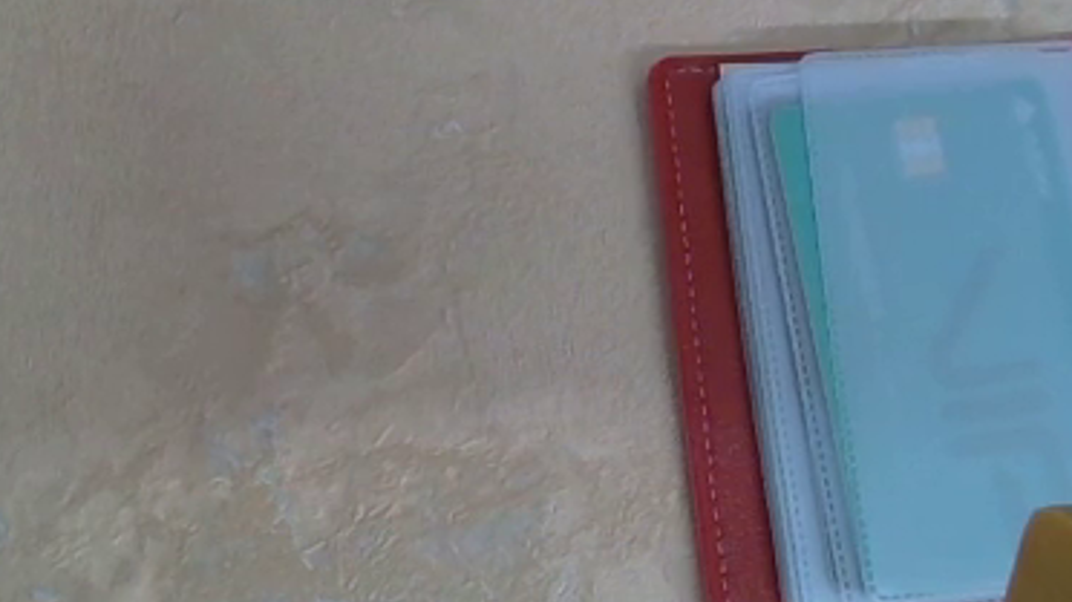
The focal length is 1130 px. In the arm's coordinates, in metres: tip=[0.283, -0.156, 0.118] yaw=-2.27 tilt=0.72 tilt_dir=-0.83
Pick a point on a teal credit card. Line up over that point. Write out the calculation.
Teal credit card: at (963, 324)
Where the gripper would land: (368, 509)
Gap right in the picture ≈ 0.104 m
Gap up in the picture ≈ 0.031 m
Picture right, in the arm's axes = (cos(yaw), sin(yaw)) = (cos(-2.27), sin(-2.27)) = (-0.644, -0.765)
Picture up, in the arm's axes = (-sin(yaw), cos(yaw)) = (0.765, -0.644)
Move = gap right × picture right + gap up × picture up = 0.104 × (-0.644, -0.765) + 0.031 × (0.765, -0.644) = (-0.043, -0.100) m
Goal = tip + move = (0.283, -0.156) + (-0.043, -0.100) = (0.240, -0.256) m
Distance to move = √((-0.043)² + (-0.100)²) = 0.109 m
Already lined up (within 0.02 m)? 0.109 ≥ 0.02, so no
